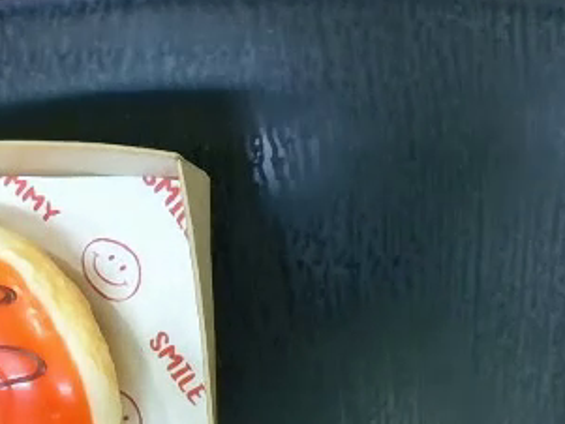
in the picture how much farther away the spot at column 263, row 340 is than the cardboard box at pixel column 184, row 252
[1] 3.2 cm
[2] 6.6 cm
[3] 4.6 cm
[3]
I need to know which of the spot at column 503, row 413 and the spot at column 32, row 177 is farther from the camera.
[1] the spot at column 32, row 177
[2] the spot at column 503, row 413
[2]
Which object lies further away from the lens, the spot at column 183, row 177 or the spot at column 66, row 57?
[1] the spot at column 66, row 57
[2] the spot at column 183, row 177
[1]
